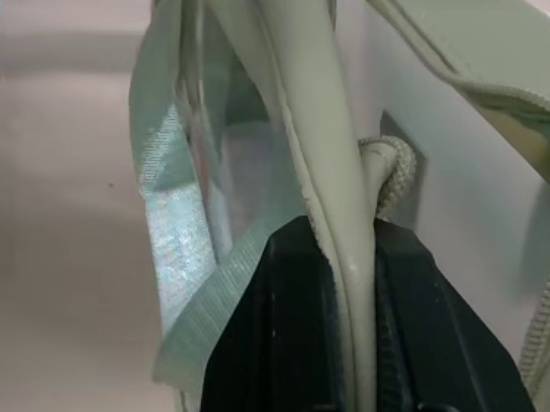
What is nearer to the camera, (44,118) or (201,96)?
(201,96)

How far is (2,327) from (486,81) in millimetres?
220

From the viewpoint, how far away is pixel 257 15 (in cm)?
11.3

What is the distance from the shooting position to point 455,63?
10.6cm

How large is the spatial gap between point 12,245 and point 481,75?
0.808ft

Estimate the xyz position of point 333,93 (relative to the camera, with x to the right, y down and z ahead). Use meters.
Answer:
(0.009, -0.018, 0.089)

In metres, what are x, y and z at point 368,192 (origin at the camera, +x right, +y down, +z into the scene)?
(0.013, -0.002, 0.083)

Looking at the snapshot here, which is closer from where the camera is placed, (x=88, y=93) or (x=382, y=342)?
(x=382, y=342)

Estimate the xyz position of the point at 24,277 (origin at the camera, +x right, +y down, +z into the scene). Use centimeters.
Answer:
(-11.4, 3.3, 26.5)

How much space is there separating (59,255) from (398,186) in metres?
0.224

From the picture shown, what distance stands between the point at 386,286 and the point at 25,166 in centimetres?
30.4

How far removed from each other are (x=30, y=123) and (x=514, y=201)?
335 mm

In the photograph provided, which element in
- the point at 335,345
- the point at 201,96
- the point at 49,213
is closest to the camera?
the point at 335,345

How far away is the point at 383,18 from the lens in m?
0.125

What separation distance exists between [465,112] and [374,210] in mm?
36

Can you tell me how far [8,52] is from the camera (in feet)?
1.427

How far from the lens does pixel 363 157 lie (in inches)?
3.47

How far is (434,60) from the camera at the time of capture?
4.31 inches

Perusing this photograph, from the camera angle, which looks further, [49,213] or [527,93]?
[49,213]

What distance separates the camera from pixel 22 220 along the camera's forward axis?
295 mm

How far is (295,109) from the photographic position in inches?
3.47

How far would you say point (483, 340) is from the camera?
6.6 centimetres

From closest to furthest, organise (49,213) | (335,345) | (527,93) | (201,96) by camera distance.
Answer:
(335,345)
(527,93)
(201,96)
(49,213)
